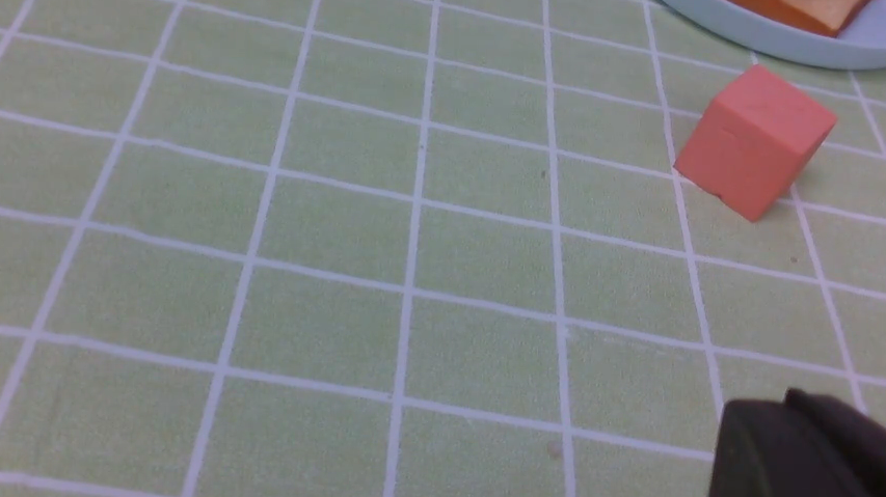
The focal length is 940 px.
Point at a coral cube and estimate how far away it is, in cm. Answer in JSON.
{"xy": [754, 139], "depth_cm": 32.0}
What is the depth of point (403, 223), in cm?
29.6
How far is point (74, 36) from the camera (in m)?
0.32
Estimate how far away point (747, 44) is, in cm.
41.3
